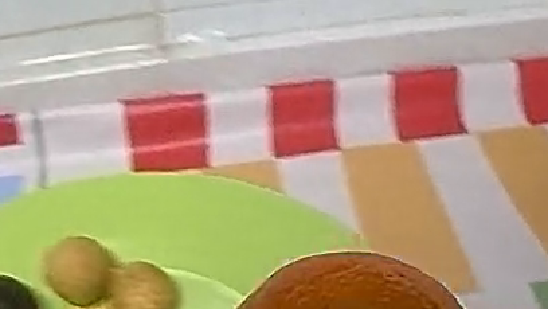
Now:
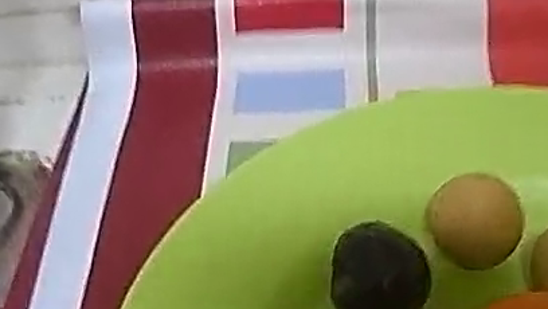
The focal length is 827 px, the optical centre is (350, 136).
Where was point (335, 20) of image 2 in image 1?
[13, 137]
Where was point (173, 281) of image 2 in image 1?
out of view
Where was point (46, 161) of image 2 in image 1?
out of view
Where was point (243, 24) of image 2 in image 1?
out of view
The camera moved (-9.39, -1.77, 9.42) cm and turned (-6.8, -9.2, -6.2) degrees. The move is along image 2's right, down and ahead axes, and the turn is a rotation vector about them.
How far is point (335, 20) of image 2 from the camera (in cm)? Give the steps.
Match in image 1: (13, 137)
Lens distortion: too large to triangulate
Depth ≈ 30.9 cm
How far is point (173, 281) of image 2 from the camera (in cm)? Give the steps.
Match in image 1: out of view, so can't triangulate
Depth ≈ 21.4 cm
